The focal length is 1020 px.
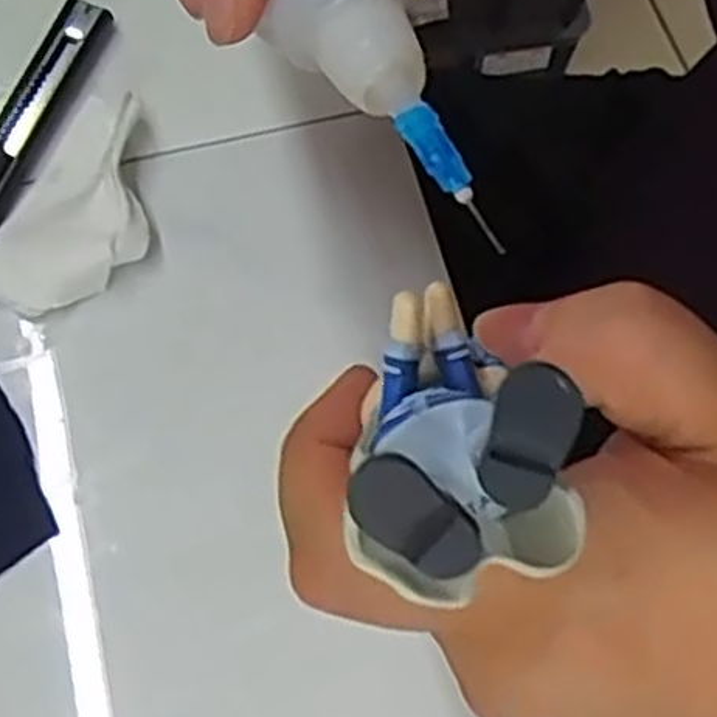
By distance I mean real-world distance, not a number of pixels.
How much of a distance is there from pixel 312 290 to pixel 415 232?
0.109 feet

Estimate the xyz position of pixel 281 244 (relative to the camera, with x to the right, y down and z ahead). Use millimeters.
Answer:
(-22, -33, 291)

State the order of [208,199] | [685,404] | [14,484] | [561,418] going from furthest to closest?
[208,199], [14,484], [685,404], [561,418]

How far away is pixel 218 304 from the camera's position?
11.31 inches

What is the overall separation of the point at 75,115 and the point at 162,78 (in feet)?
0.095

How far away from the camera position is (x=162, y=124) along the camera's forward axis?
29.9cm

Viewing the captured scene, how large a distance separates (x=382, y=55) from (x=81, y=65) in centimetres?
16.6

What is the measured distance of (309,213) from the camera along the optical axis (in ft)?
0.961

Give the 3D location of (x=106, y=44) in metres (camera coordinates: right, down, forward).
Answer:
(-0.078, -0.097, 0.302)

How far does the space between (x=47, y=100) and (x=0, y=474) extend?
11.1cm

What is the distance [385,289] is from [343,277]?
12 mm

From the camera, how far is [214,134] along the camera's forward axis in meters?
0.301

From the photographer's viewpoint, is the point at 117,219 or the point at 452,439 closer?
the point at 452,439

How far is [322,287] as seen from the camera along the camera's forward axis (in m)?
0.288

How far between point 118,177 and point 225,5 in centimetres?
11.5

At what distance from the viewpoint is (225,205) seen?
29.4 cm

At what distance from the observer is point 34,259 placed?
0.276 m

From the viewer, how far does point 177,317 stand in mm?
285

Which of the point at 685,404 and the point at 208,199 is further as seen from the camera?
the point at 208,199

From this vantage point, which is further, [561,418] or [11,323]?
[11,323]

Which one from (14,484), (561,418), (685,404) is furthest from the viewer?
(14,484)

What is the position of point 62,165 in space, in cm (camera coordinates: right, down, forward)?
(-8.7, -5.7, 29.0)

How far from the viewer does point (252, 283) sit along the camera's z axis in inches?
11.36
